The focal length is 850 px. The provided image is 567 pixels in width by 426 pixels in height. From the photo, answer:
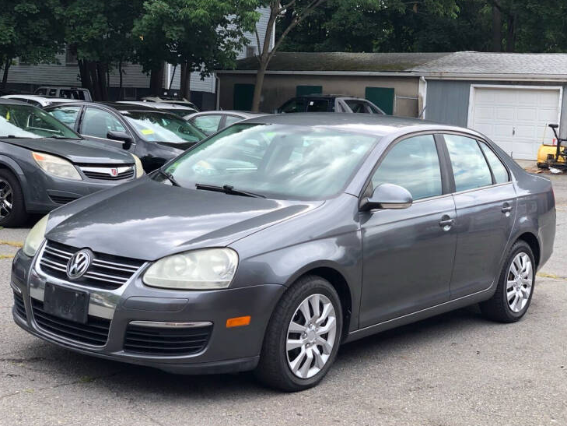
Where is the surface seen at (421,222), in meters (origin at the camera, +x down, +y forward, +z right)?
(0.06, 5.43, 0.89)

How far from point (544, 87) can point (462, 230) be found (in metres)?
21.7

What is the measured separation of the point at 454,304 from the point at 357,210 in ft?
4.33

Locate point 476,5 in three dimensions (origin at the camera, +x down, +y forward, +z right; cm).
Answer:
(-1156, 4718, 1078)

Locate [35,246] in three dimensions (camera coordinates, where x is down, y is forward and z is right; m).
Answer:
(0.19, 4.82, -1.41)

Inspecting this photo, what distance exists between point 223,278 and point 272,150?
150 centimetres

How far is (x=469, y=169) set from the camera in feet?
20.3

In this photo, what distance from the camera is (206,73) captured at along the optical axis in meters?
31.1

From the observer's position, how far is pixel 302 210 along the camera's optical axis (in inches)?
190

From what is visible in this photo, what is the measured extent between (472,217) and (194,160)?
1975 mm

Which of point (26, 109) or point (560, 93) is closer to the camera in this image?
point (26, 109)

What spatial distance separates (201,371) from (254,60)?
3155 cm

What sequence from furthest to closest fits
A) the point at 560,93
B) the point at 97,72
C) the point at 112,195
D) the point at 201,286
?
1. the point at 97,72
2. the point at 560,93
3. the point at 112,195
4. the point at 201,286

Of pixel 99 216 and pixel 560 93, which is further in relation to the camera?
pixel 560 93

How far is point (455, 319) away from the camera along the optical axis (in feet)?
21.8

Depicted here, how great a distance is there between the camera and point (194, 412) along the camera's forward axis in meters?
4.26

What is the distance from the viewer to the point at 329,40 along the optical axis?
45.1 m

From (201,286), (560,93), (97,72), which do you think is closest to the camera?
(201,286)

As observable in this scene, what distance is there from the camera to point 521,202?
6.50 m

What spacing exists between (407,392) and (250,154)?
74.6 inches

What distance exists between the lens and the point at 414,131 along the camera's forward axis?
579 cm

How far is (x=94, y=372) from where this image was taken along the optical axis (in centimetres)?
477

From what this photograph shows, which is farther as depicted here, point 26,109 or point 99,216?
point 26,109
